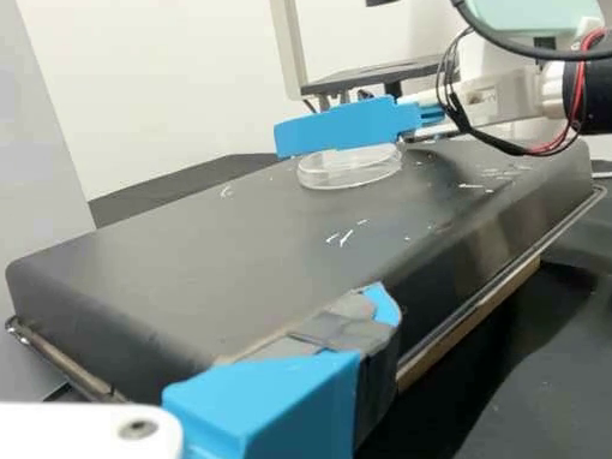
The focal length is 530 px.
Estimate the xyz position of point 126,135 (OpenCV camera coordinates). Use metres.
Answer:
(-0.347, -0.182, 1.042)

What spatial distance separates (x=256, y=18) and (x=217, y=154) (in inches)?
12.18

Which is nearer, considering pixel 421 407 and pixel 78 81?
pixel 421 407

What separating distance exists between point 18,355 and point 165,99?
0.80 m

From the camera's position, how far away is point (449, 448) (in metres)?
0.25

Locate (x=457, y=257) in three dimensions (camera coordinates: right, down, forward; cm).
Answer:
(7.6, 1.4, 27.0)

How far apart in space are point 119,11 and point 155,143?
0.25m

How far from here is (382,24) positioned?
0.81 meters

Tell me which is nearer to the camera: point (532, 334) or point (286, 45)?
point (532, 334)

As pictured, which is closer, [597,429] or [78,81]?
[597,429]

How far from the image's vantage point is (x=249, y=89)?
107.2 cm

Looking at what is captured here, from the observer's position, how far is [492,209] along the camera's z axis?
295 millimetres

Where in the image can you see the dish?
(349,167)

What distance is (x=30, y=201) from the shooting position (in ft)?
1.23

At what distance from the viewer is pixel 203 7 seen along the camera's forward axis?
106.7 cm

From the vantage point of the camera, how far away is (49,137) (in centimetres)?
38.6

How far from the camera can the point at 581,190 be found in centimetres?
37.4

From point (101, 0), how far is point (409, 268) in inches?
37.29
